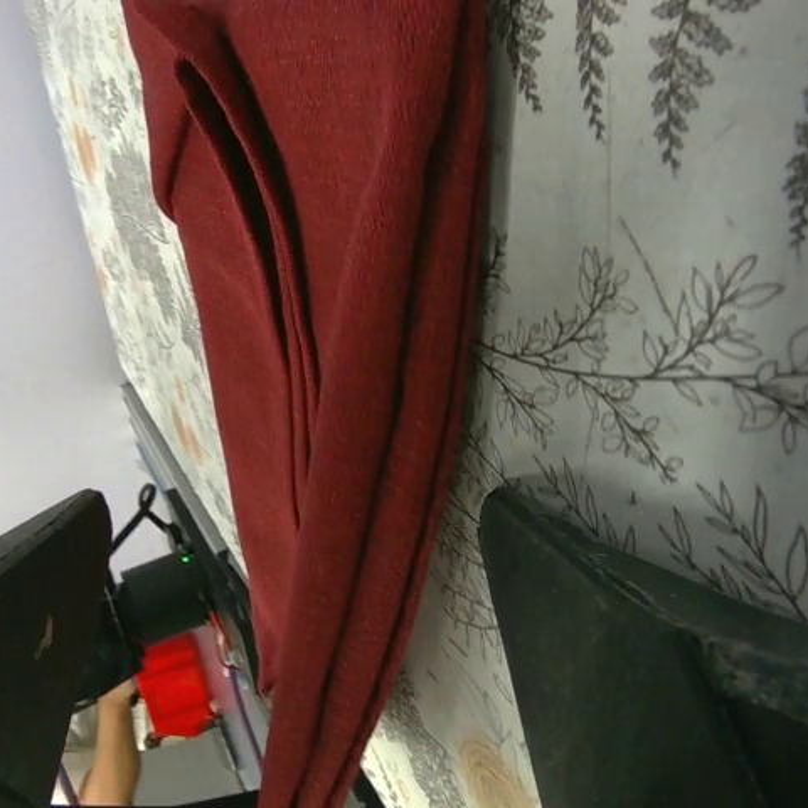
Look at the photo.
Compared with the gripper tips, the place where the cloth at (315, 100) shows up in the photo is higher.
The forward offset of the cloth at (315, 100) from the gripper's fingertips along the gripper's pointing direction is 6.2 centimeters.
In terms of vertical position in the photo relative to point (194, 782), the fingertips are further up.
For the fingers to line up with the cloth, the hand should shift 0.4 centimeters to the right.
